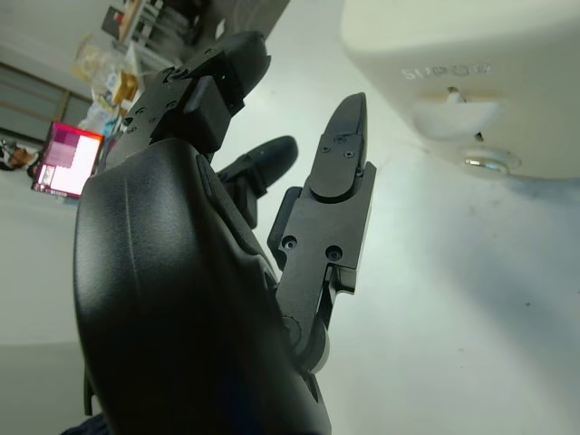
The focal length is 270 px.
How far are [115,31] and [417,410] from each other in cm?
290.0

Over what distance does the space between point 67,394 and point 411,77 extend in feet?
5.741

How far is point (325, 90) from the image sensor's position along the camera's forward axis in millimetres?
340

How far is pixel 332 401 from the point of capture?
0.251 m

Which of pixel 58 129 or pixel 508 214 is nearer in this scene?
pixel 508 214

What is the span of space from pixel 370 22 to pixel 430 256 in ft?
0.596

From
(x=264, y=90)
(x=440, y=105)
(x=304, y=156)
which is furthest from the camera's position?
(x=264, y=90)

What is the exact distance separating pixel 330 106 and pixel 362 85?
0.139ft

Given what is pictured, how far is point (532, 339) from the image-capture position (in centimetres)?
17.3

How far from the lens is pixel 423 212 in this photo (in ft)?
0.776

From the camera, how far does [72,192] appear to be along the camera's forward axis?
1205 mm

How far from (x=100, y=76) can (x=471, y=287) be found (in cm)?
153.0

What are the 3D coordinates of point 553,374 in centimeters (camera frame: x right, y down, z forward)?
(17.0, 10.3, 16.2)

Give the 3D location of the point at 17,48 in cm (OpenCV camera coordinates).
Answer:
(-245.8, -150.3, 238.8)

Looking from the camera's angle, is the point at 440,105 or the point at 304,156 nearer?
the point at 440,105

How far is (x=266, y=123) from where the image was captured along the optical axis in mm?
406

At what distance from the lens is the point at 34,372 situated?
4.008 feet

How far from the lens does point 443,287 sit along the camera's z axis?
0.214 m

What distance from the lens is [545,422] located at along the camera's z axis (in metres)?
0.158

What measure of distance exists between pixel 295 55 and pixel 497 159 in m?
0.324

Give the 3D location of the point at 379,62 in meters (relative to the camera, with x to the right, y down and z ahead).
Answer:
(0.045, -0.069, 0.126)

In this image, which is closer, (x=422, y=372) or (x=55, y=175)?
(x=422, y=372)

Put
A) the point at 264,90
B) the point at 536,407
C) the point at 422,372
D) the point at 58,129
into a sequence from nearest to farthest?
1. the point at 536,407
2. the point at 422,372
3. the point at 264,90
4. the point at 58,129
